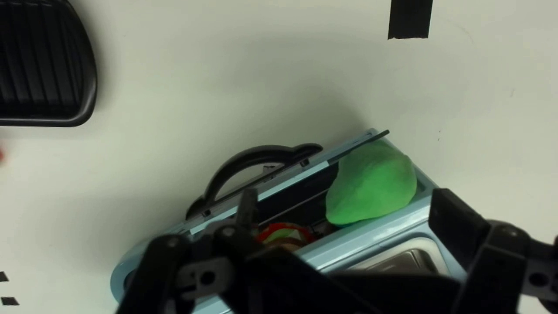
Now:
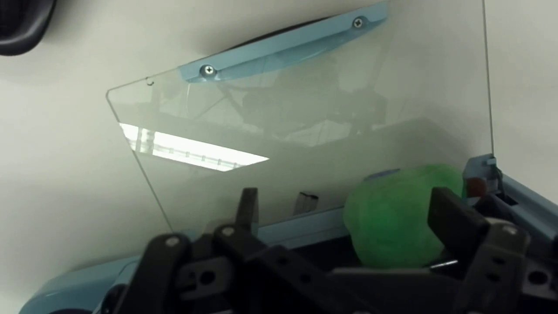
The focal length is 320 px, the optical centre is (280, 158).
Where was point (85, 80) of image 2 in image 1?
[119, 128]
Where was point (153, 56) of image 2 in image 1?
[156, 106]
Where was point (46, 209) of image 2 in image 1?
[111, 211]
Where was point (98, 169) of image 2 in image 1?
[138, 179]
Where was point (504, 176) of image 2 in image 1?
[373, 131]
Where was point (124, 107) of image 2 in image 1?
[145, 138]
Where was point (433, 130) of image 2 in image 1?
[333, 111]
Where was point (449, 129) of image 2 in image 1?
[342, 109]
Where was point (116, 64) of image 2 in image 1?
[135, 115]
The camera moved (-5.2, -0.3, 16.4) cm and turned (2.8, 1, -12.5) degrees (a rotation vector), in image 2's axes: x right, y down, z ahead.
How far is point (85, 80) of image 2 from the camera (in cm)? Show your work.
Match in image 1: (119, 128)
Lens distortion: small
Corrected for the turn = (119, 128) rotated by (-2.8, -1, 12.5) degrees = (122, 109)
Parallax in x = 122 − 85 = 37 px
Pixels from centre = 122 − 280 = -158 px
Depth = (focal length × move right − pixels from centre × move ahead) / parallax = (320 × (-5.2) − (-158) × 16.4) / 37 = (-1664 − (-2591.2)) / 37 = 927.2 / 37 = 25.1 cm
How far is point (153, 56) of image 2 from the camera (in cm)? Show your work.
Match in image 1: (156, 106)
Lens distortion: small
Corrected for the turn = (156, 106) rotated by (-2.8, -1, 12.5) degrees = (163, 95)
Parallax in y = 95 − 56 = 39 px
Pixels from centre = 95 − 158 = -63 px
Depth = (focal length × move down − pixels from centre × move ahead) / parallax = (320 × (-0.3) − (-63) × 16.4) / 39 = (-96 − (-1033.2)) / 39 = 937.2 / 39 = 24.0 cm
